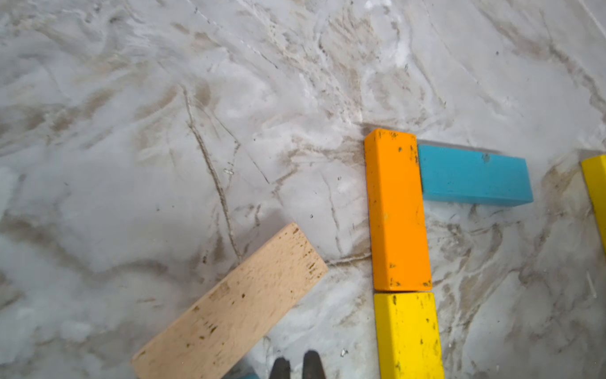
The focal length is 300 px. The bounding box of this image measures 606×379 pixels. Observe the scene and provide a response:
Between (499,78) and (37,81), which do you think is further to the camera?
(499,78)

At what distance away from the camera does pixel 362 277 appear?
16.9 centimetres

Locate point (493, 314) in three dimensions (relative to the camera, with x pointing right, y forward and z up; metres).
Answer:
(0.119, 0.193, -0.074)

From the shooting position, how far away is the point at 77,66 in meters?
0.146

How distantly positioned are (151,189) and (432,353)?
0.162m

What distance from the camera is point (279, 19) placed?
19.6 centimetres

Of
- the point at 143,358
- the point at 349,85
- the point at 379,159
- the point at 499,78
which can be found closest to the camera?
the point at 143,358

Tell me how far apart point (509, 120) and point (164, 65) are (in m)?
0.252

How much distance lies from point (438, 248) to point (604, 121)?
0.230 metres

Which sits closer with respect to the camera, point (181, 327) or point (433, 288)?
point (181, 327)

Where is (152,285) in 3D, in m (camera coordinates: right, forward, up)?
(-0.069, 0.132, -0.042)

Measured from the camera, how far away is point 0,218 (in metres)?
0.119

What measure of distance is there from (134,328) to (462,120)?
24.1cm

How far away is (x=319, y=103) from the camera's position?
0.624 feet

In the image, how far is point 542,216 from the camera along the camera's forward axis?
23.2 centimetres

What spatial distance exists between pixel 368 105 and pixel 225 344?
157 mm

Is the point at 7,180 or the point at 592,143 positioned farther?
the point at 592,143

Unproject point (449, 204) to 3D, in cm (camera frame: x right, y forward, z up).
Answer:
(9.6, 20.4, -1.0)

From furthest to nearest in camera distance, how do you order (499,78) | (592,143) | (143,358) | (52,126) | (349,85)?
1. (592,143)
2. (499,78)
3. (349,85)
4. (52,126)
5. (143,358)

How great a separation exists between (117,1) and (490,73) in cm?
26.8

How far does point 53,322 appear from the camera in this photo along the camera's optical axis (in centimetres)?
11.6

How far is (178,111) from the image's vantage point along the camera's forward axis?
0.516 ft

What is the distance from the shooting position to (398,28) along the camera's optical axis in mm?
232
